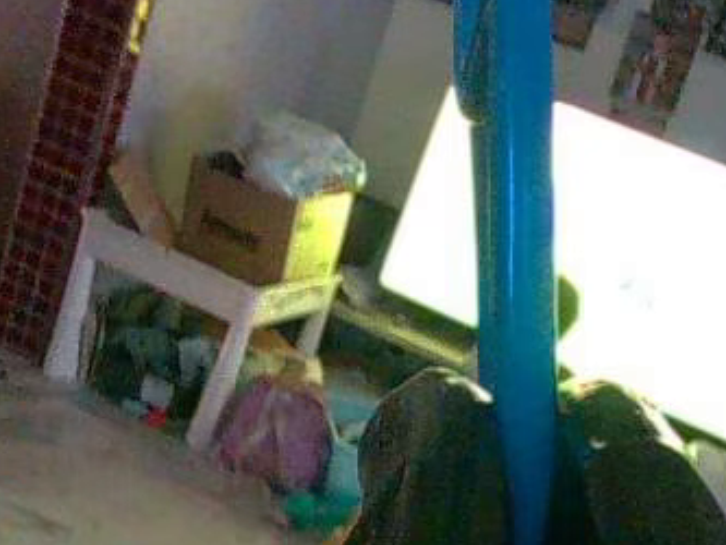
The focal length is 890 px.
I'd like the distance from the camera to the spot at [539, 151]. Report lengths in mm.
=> 89 millimetres or so.
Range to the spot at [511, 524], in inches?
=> I'd estimate 2.9 inches.
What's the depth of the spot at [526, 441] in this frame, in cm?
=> It's 8.0 centimetres away.
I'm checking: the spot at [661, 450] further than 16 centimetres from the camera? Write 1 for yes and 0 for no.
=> 0
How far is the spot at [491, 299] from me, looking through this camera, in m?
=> 0.092 metres from the camera.
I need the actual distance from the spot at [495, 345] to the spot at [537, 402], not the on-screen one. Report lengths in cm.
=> I get 0.7 centimetres.
